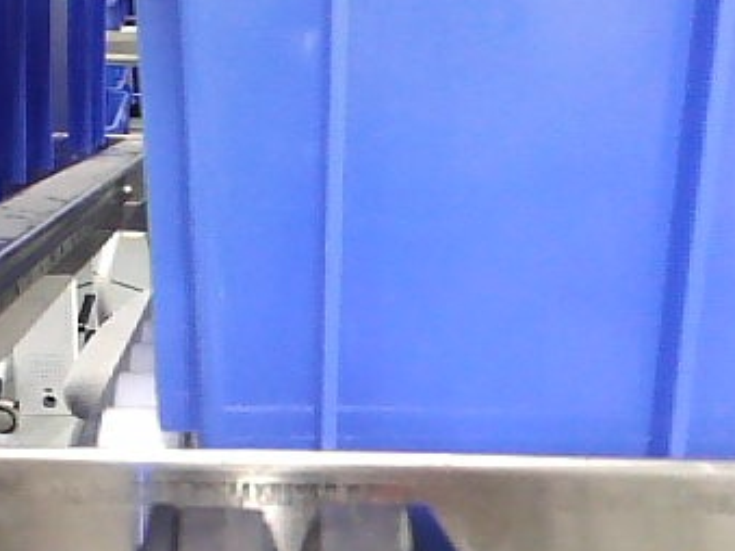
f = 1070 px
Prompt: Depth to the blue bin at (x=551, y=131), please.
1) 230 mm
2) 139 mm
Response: 1)

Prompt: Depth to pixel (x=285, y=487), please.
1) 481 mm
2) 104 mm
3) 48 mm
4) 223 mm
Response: 4)

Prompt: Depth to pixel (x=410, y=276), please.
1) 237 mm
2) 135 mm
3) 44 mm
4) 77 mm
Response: 1)

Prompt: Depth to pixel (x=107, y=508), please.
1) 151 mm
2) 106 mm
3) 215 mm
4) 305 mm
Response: 3)

